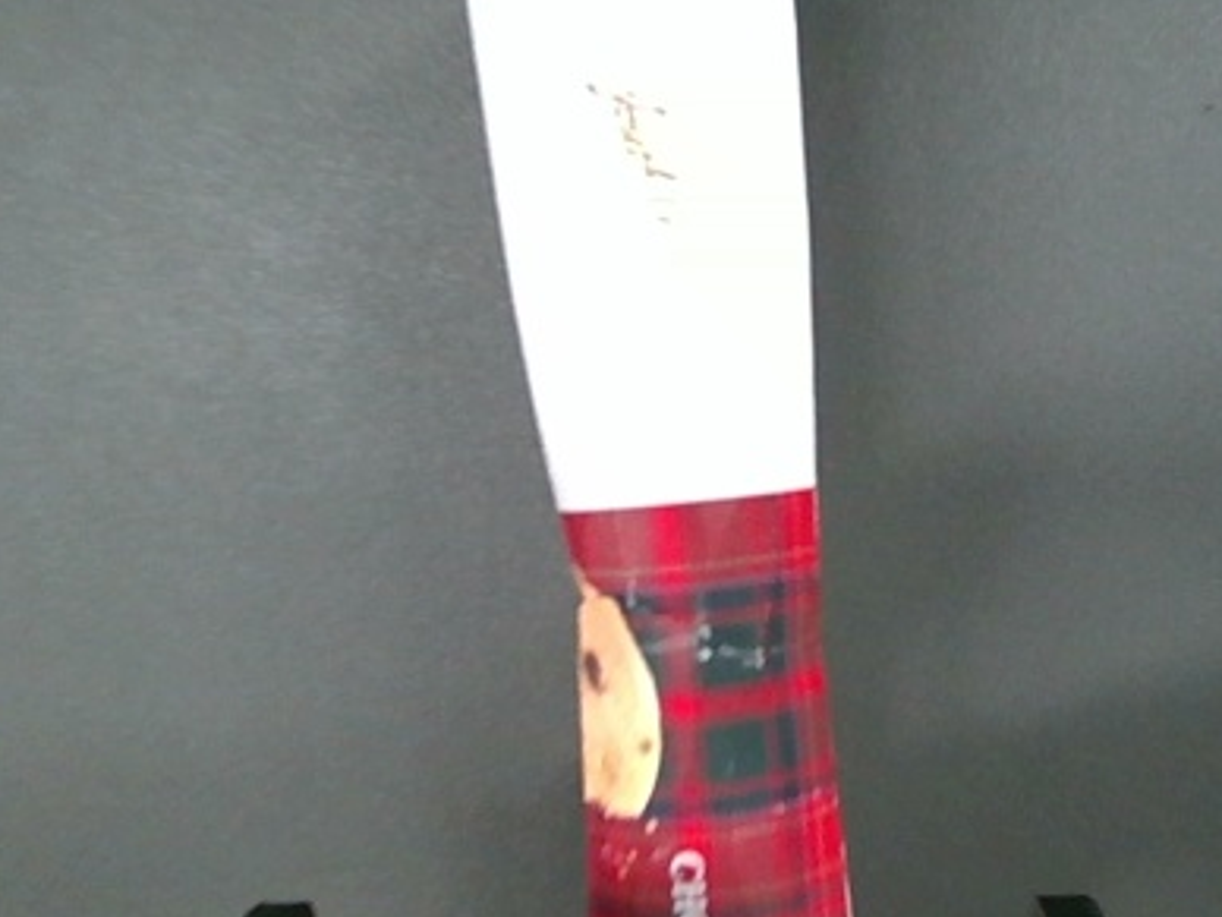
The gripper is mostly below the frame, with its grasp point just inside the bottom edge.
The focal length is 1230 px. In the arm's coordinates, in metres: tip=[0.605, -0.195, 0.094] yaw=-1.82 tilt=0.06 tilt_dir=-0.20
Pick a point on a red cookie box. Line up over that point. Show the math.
Red cookie box: pixel (685, 556)
Spot straight below the gripper: (664, 902)
Offset right in the image ≈ 0.004 m
Offset up in the image ≈ 0.048 m
Image right, in the arm's axes = (cos(yaw), sin(yaw)) = (cos(-1.82), sin(-1.82)) = (-0.247, -0.969)
Image up, in the arm's axes = (-sin(yaw), cos(yaw)) = (0.969, -0.247)
Move = offset right * image right + offset up * image up = 0.004 * (-0.247, -0.969) + 0.048 * (0.969, -0.247) = (0.046, -0.016) m
New position = tip + move = (0.605, -0.195) + (0.046, -0.016) = (0.651, -0.211) m
Length of the move = sqrt(0.046^2 + (-0.016)^2) = 0.049 m
Lined up before the move (within 0.02 m)? 0.049 >= 0.02, so no
